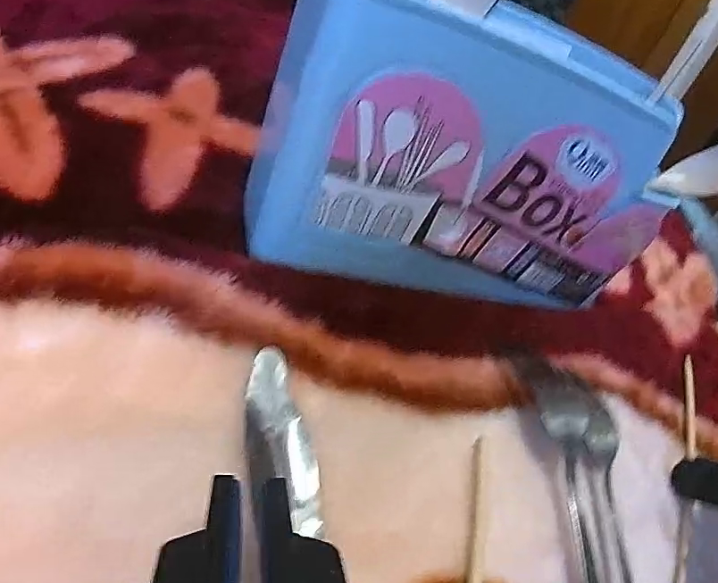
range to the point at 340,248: 21.5 cm
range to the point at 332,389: 18.1 cm
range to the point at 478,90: 16.9 cm
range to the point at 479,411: 20.0 cm
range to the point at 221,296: 18.8 cm
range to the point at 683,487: 21.2 cm
